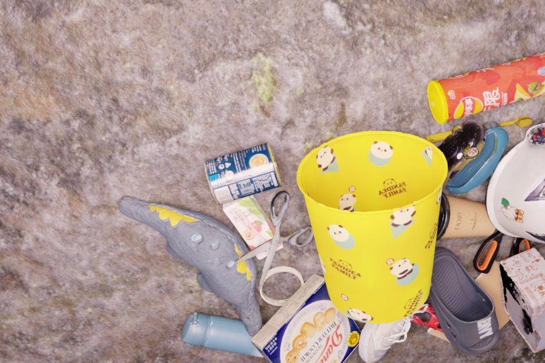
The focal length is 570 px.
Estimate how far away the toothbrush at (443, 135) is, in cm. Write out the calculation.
Edges: (428, 140), (531, 119)
Real size across the view: about 18.3 cm
Size in pixels = sqrt((531 - 428)^2 + (140 - 119)^2) = 105 px
Distance from the camera = focal length * real size / size in pixels = 570 * 18.3 / 105 = 99.3 cm
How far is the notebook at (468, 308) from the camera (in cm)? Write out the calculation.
Edges: (433, 266), (497, 342)
Real size across the view: about 21.3 cm
Size in pixels = sqrt((497 - 433)^2 + (342 - 266)^2) = 99 px
Distance from the camera = focal length * real size / size in pixels = 570 * 21.3 / 99 = 122.6 cm
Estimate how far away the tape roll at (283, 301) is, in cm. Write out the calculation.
Edges: (259, 282), (304, 282)
Real size across the view: about 8.6 cm
Size in pixels = 304 - 259 = 45 px
Distance from the camera = focal length * real size / size in pixels = 570 * 8.6 / 45 = 108.9 cm
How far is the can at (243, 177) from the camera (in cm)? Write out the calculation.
Edges: (209, 184), (276, 163)
Real size across the view: about 11.4 cm
Size in pixels = sqrt((276 - 209)^2 + (184 - 163)^2) = 70 px
Distance from the camera = focal length * real size / size in pixels = 570 * 11.4 / 70 = 92.8 cm
